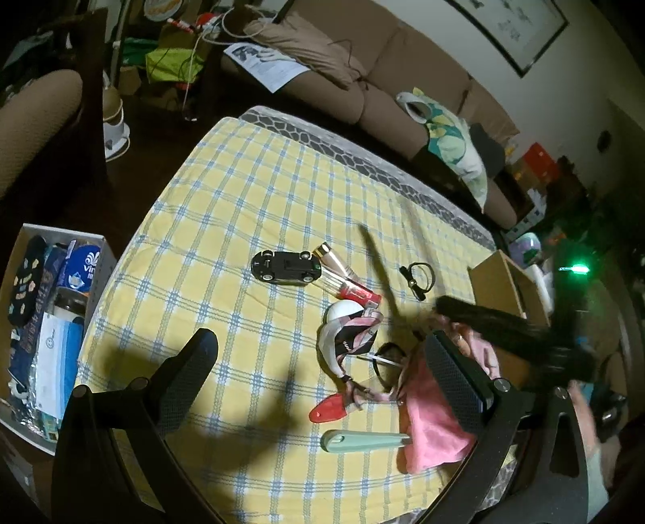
I'm trying to figure out if the red clip near (328, 409) or the white ball near (342, 309) is closer to the camera. Which? The red clip
Quick one: depth of the mint green handle near (363, 439)? (Unit: metres) 0.192 meters
what depth is the black toy car near (286, 267) at
(Unit: metres) 0.238 meters
How far off is the black toy car near (286, 267) from the red clip near (328, 409)? (Unit: metres) 0.139 meters
is the camera less than 0.2 meters away from the spot at pixel (256, 166) No
Between the cardboard box near (502, 282) and the pink cloth near (431, 415), which is further from where the shot was taken? The cardboard box
